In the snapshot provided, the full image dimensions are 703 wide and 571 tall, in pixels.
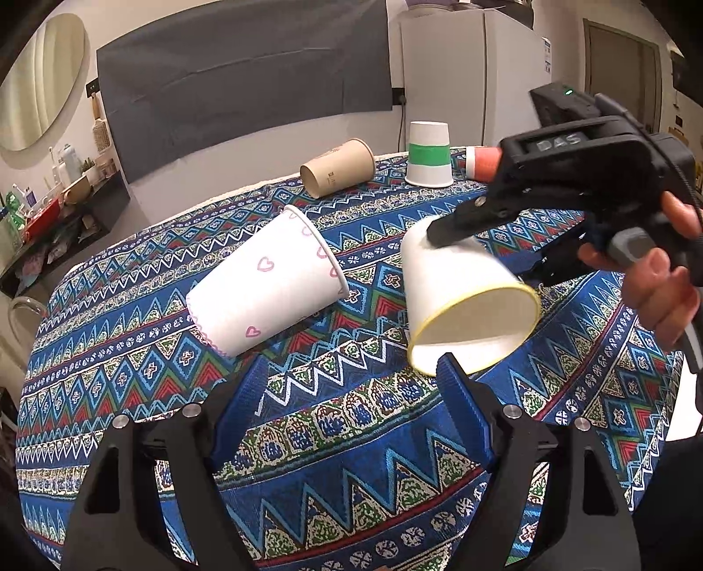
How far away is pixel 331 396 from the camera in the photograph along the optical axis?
15.3 centimetres

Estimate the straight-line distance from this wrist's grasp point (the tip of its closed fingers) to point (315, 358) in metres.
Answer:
0.05

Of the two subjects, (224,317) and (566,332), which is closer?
(224,317)

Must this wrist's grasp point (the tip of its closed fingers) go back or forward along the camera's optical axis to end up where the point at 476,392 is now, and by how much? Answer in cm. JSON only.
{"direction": "back", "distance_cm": 4.9}

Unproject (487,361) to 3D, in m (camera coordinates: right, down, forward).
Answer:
(0.091, 0.049, 0.157)

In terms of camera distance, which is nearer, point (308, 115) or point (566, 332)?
point (566, 332)

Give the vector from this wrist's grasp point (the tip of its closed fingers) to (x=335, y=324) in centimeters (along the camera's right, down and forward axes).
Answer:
(-1.0, -0.8, 5.9)

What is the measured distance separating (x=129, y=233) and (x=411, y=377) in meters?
1.21

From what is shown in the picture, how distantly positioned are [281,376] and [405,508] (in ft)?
0.36

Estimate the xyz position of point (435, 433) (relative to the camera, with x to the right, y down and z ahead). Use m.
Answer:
(0.048, 0.082, 0.130)

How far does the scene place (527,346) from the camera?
0.534 ft

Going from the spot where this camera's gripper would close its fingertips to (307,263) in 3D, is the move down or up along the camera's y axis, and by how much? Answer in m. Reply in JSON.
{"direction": "up", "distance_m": 0.048}

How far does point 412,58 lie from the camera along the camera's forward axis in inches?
33.55

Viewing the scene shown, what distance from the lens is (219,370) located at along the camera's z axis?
16.7cm

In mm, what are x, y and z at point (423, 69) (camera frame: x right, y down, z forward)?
(314, -926, 843)

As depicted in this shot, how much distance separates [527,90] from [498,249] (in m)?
0.99

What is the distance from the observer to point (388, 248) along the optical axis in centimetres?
25.7

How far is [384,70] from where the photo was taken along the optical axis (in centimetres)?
90.7

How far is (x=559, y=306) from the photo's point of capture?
18.6 cm

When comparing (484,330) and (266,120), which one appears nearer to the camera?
(484,330)

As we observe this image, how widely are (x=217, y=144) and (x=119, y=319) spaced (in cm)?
88.8

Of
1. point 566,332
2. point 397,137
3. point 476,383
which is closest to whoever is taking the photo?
point 476,383

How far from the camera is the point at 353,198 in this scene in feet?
1.10

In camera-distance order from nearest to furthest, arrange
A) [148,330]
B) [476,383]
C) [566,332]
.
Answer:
[476,383] < [566,332] < [148,330]

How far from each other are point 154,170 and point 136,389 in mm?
988

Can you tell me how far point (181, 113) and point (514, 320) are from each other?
3.605ft

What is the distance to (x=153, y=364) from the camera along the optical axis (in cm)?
16.9
